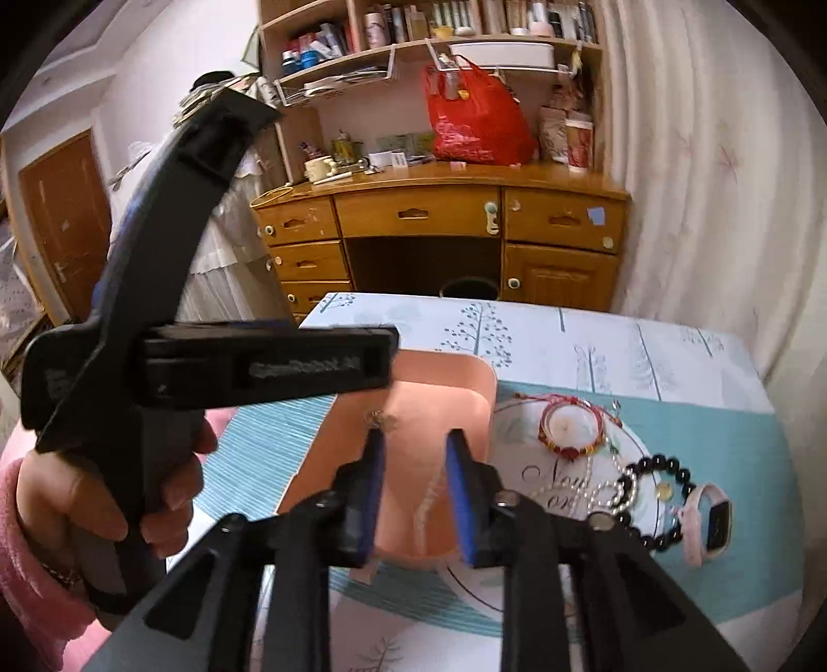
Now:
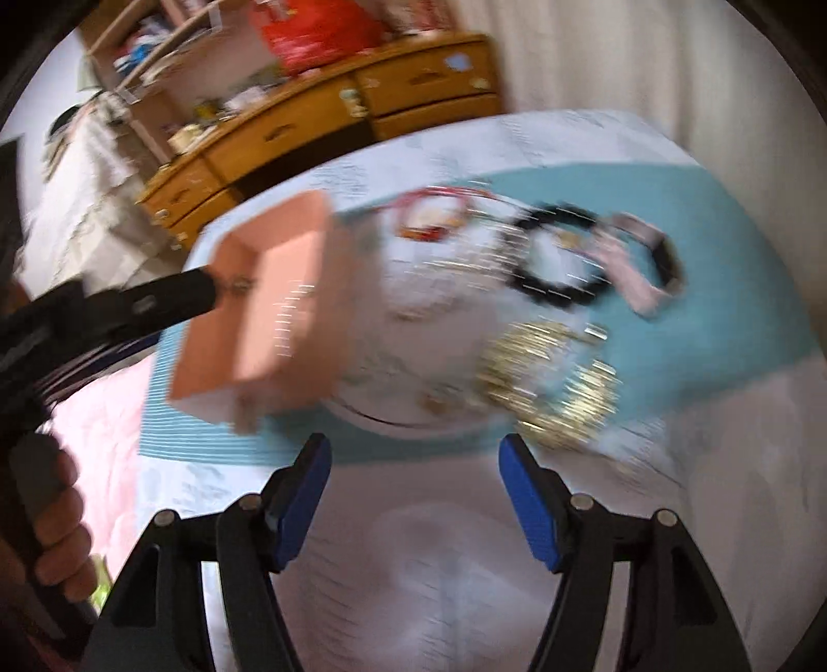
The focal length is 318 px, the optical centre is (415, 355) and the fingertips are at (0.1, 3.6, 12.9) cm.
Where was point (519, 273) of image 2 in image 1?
[623, 515]
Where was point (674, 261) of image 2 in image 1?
[727, 523]
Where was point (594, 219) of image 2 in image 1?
[687, 478]
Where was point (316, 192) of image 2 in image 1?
[481, 361]
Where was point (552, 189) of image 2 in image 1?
[665, 433]
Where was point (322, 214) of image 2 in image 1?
[487, 396]
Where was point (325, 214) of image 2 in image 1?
[490, 396]
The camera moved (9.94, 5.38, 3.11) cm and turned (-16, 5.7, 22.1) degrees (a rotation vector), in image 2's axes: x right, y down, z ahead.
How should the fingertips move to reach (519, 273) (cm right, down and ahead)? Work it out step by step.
Same point in image 1: (623, 515)
Lens distortion: too large to triangulate
Estimated depth ≈ 17.9 cm
Right of the camera ≈ 6.3 cm
Down from the camera ≈ -4.9 cm
From the fingertips = (right, down, depth) − fingertips = (6.3, -4.9, 17.9) − (0.1, 3.6, 12.9) = (6.2, -8.5, 5.0) cm
Between the fingers? no
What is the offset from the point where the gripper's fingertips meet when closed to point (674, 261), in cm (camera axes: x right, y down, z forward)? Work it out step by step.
Same point in image 1: (727, 523)
Lens distortion: too large to triangulate
Estimated depth ≈ 14.0 cm
Right of the camera ≈ 16.0 cm
Down from the camera ≈ -5.8 cm
From the fingertips = (right, down, depth) − fingertips = (16.0, -5.8, 14.0) − (0.1, 3.6, 12.9) = (15.9, -9.4, 1.1) cm
Between the fingers? no
